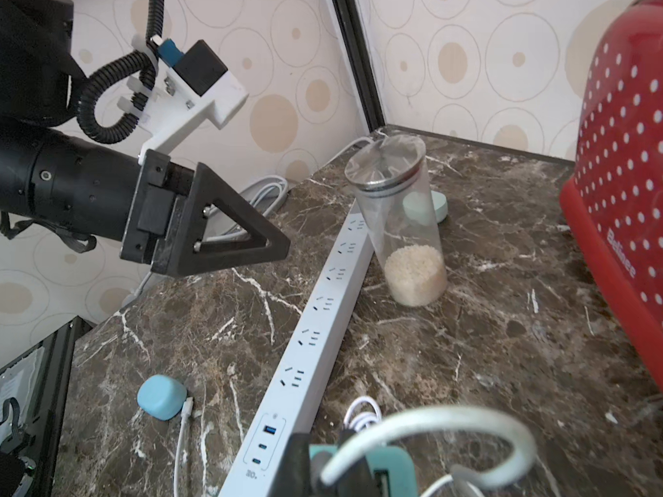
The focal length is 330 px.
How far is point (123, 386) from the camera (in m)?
0.448
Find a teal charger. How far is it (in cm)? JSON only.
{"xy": [388, 460], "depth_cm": 8.8}
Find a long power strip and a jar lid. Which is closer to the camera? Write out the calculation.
Long power strip: at (290, 403), depth ≈ 29.9 cm
Jar lid: at (384, 164), depth ≈ 27.1 cm
Comparison: 27.1 < 29.9
Closer to the camera: jar lid
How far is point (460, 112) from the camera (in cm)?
57.1
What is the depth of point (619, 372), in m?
0.246
